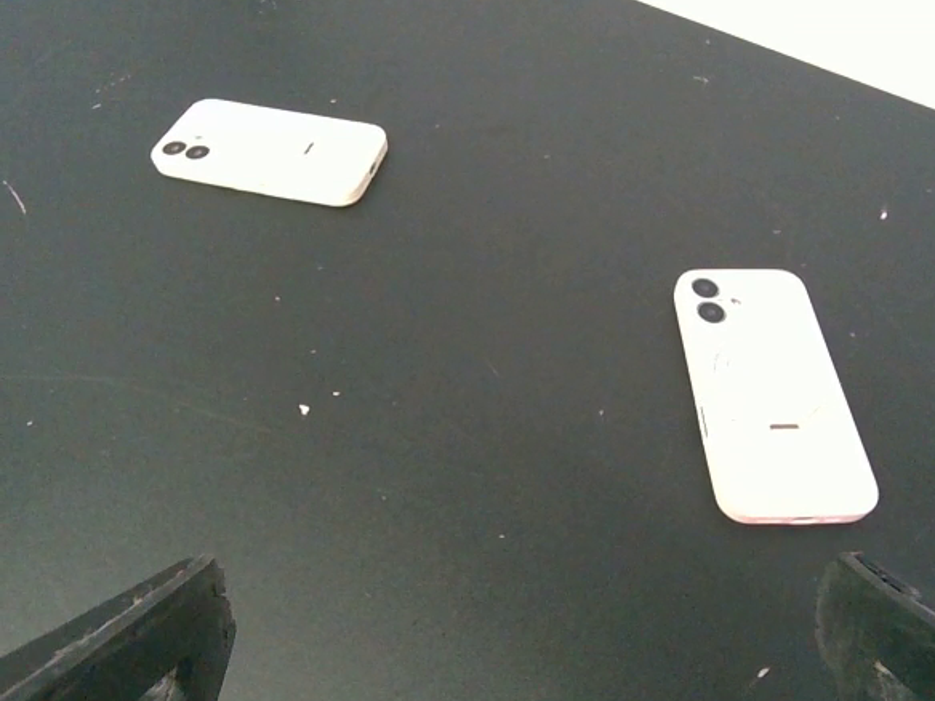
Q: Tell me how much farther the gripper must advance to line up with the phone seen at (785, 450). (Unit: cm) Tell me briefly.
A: Around 18.5 cm to go.
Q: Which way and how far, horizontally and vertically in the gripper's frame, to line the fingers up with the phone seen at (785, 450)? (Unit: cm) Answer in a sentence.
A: The gripper should go 12.9 cm right and 9.4 cm down.
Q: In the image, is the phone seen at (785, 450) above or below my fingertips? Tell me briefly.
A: The phone seen at (785, 450) appears above the fingertips in the image.
